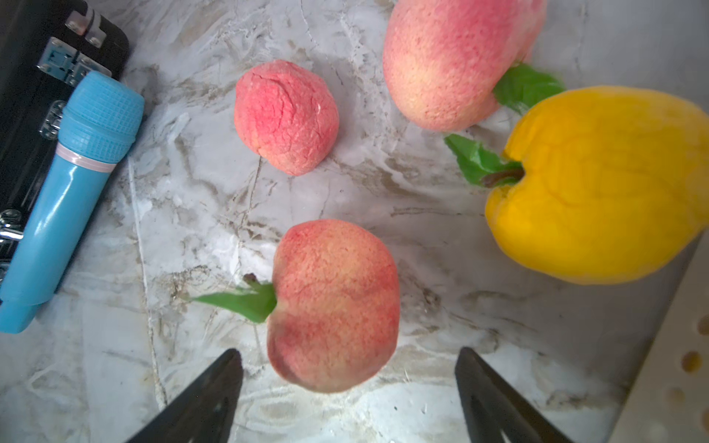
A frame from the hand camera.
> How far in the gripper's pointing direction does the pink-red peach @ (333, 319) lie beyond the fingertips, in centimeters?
0.5 centimeters or so.
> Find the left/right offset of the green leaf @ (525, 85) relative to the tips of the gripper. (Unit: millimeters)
Best guess: 76 millimeters to the right.
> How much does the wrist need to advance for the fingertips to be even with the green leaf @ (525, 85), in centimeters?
6.0 centimeters more.
